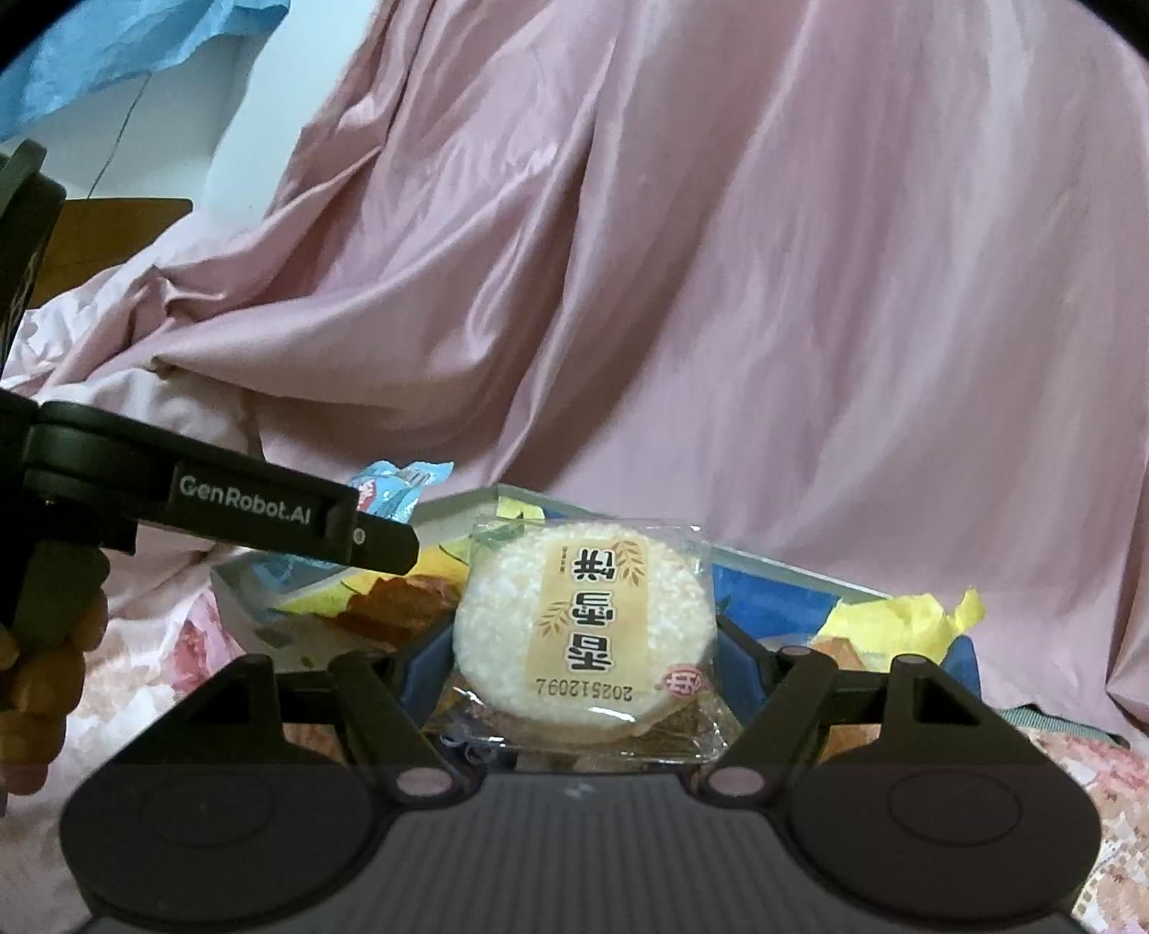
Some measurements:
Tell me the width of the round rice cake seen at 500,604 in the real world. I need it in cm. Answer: 6.3 cm
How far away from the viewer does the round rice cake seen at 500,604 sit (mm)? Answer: 131 mm
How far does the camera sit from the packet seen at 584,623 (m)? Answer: 0.124 m
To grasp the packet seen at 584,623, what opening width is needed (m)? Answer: 0.063 m
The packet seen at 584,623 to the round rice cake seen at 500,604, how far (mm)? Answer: 22 mm
